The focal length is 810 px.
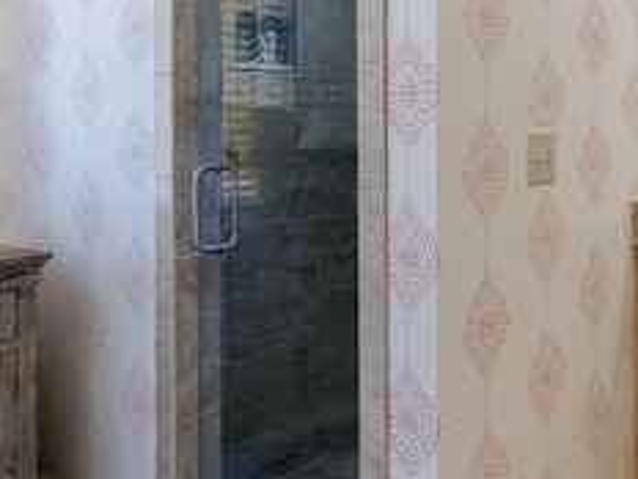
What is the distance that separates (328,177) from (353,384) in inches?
33.1

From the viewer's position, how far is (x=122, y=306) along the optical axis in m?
2.58

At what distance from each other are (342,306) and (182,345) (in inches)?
43.7

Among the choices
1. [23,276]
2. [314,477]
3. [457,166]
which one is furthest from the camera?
[314,477]

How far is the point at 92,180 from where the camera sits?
2640 millimetres

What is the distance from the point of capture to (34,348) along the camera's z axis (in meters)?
2.56

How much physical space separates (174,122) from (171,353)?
0.62 meters

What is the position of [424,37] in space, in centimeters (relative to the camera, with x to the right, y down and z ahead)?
(21, -41, 162)

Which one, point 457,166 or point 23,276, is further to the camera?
point 23,276

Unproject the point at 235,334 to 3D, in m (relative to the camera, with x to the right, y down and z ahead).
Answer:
(-0.25, 0.31, 3.00)

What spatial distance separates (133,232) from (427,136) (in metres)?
1.14

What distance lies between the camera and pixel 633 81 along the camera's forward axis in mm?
2181

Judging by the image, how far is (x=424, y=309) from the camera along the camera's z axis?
170cm

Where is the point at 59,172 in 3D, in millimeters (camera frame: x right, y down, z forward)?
(-755, -224, 2764)

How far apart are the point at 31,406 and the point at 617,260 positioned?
1.67 m

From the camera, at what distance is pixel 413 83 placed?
1.65 m

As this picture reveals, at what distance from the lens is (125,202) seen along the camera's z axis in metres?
2.54

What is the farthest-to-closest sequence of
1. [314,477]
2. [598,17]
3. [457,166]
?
[314,477] → [598,17] → [457,166]

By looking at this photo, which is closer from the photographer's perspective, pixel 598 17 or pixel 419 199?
pixel 419 199

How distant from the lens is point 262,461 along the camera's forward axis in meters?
3.27

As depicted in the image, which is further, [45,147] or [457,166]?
[45,147]

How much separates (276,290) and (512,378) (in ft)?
5.02

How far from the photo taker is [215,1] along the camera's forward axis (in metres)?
2.37
